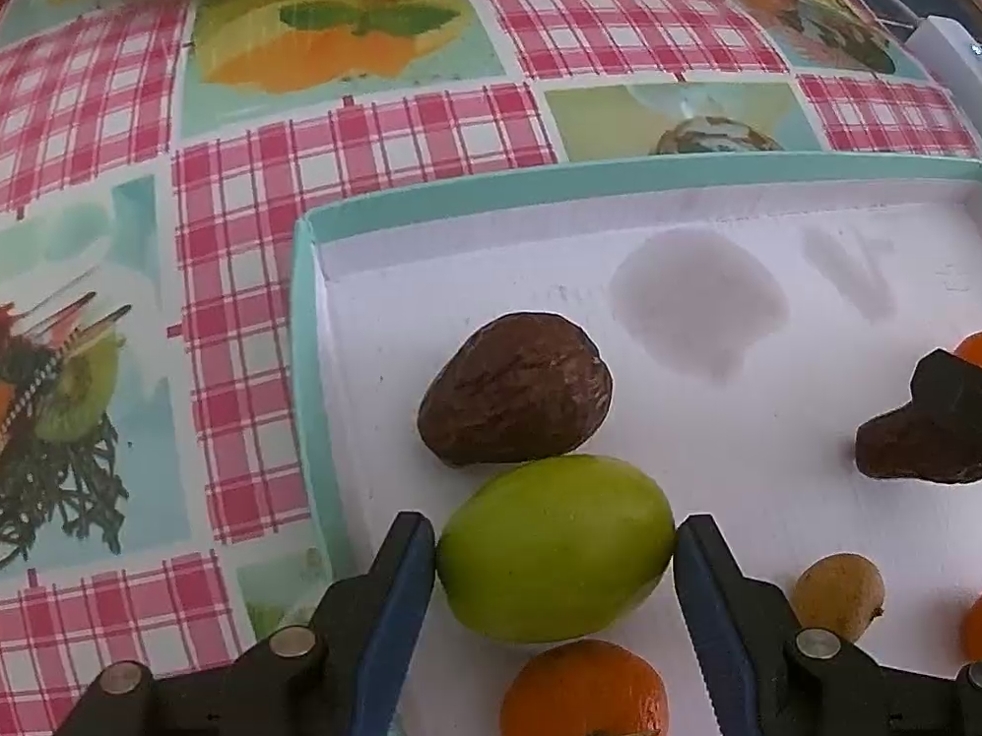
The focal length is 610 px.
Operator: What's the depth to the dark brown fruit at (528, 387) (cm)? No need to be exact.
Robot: 13 cm
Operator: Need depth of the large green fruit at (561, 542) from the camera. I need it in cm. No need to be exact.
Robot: 11 cm
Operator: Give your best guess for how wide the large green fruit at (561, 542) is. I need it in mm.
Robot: 48 mm
